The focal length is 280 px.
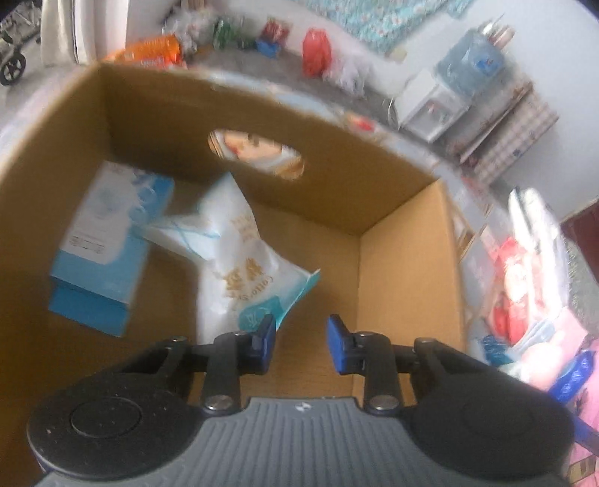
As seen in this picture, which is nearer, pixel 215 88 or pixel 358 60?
pixel 215 88

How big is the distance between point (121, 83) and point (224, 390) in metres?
0.202

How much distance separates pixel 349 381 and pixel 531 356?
301 mm

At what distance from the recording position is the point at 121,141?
18.4 cm

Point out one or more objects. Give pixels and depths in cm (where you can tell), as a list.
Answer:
- blue-and-white carton [105,255]: 16.5 cm
- open cardboard box [406,270]: 21.4 cm
- water dispenser [449,86]
- white-and-blue soft pack [240,262]: 17.1 cm

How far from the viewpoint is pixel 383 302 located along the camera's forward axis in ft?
0.749

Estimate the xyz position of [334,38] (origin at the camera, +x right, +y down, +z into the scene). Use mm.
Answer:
(187, -1245, 1239)

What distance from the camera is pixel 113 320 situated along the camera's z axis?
0.541ft

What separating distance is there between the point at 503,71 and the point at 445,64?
1.369ft

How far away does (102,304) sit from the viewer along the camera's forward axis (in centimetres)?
16.2

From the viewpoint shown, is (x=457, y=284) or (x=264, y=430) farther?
(x=457, y=284)

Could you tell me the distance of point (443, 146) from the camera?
161.3 cm

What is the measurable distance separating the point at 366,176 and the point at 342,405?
18.6 cm

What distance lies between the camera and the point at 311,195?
9.39 inches

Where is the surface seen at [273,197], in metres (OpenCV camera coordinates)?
(-0.024, -0.052, 0.245)

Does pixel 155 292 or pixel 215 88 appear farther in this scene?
pixel 155 292

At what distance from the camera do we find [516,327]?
347 millimetres

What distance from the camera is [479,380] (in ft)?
0.206
